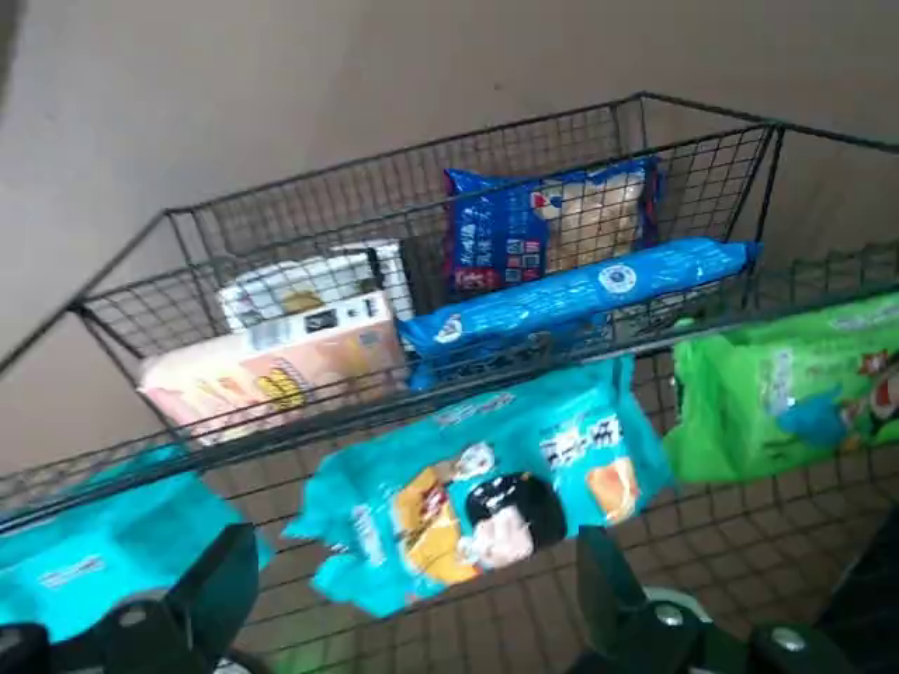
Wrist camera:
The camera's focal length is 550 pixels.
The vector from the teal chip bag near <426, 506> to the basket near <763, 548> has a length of 0.62 m.
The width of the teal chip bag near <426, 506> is 0.05 m.
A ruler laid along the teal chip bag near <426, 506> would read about 0.10 m.
